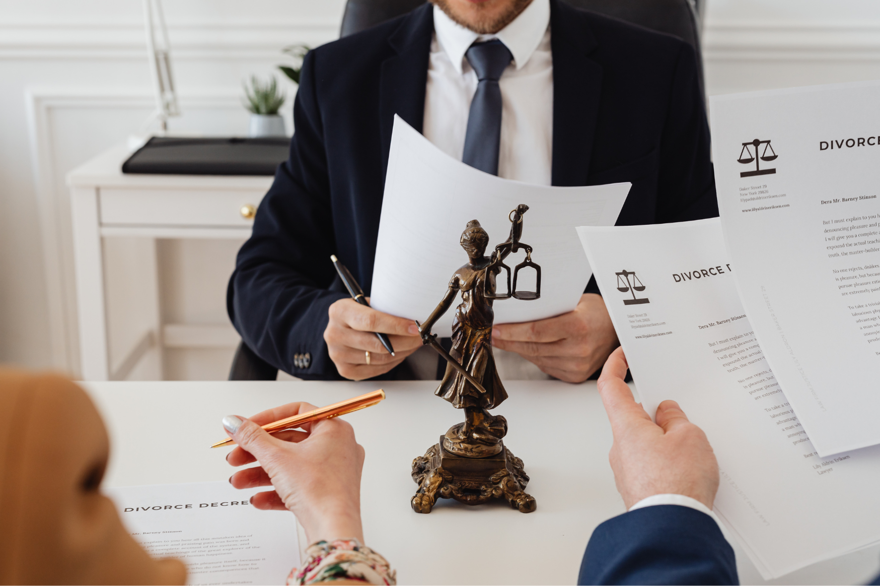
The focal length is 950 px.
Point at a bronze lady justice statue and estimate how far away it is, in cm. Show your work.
Location: (475, 384)
Edge pixels: (465, 502), (520, 204)
Apparent size = √((520 − 465)² + (502 − 204)²) = 303 px
Actual size ≈ 23.7 cm
Depth = focal length × actual size / apparent size = 950 × 23.7 / 303 = 74.3 cm
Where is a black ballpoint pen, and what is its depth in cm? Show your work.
Location: (358, 296)
Edge pixels: (331, 254), (393, 355)
Apparent size = √((393 − 331)² + (355 − 254)²) = 119 px
Actual size ≈ 11.4 cm
Depth = focal length × actual size / apparent size = 950 × 11.4 / 119 = 91.0 cm
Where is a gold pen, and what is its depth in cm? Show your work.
Location: (319, 414)
Edge pixels: (213, 445), (384, 394)
Apparent size = √((384 − 213)² + (445 − 394)²) = 178 px
Actual size ≈ 13.5 cm
Depth = focal length × actual size / apparent size = 950 × 13.5 / 178 = 72.1 cm
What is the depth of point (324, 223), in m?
1.24
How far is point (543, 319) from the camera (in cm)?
92.0
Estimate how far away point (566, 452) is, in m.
0.84
